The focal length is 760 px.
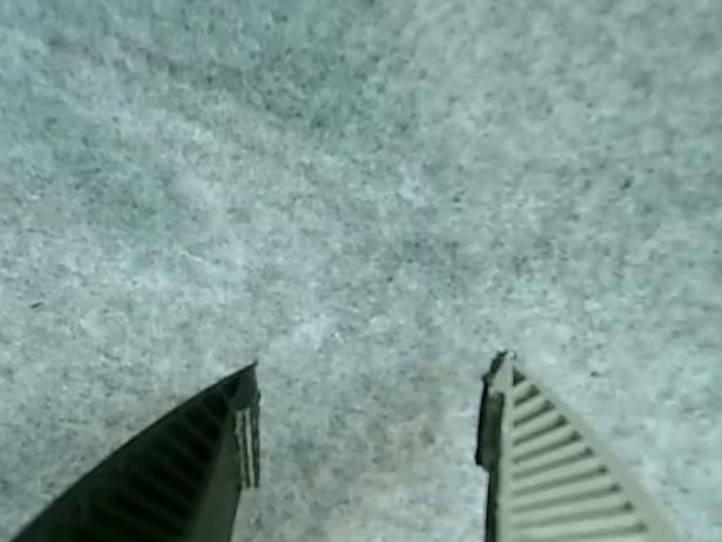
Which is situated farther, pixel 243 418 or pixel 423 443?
pixel 423 443

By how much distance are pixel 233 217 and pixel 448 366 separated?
5.0cm

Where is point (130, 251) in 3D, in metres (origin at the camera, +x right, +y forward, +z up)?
(-0.041, 0.132, 0.003)

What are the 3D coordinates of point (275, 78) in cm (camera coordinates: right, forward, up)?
(-1.4, 12.1, 3.1)

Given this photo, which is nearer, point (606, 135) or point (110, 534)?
point (110, 534)

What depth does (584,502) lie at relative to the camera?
96 mm

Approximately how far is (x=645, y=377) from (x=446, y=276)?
4.4 centimetres

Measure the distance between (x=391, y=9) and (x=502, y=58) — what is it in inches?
0.75

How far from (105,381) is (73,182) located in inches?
1.58

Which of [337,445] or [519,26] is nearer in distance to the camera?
[519,26]

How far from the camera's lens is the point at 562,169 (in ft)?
0.426

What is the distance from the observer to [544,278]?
13.9 cm

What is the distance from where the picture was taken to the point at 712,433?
0.156 metres

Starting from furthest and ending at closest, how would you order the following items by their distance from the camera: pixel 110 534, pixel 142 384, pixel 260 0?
pixel 142 384 → pixel 260 0 → pixel 110 534

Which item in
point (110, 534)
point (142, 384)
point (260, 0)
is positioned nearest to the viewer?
point (110, 534)

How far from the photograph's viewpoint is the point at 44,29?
115 mm

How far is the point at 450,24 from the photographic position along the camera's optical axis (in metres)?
0.119

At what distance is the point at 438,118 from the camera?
0.125 metres

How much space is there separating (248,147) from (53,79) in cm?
3.3

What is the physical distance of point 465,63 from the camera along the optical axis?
121 millimetres

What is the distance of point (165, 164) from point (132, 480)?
2.10 inches

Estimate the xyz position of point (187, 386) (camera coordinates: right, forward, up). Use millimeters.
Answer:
(-33, 145, -22)

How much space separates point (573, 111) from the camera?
126 mm
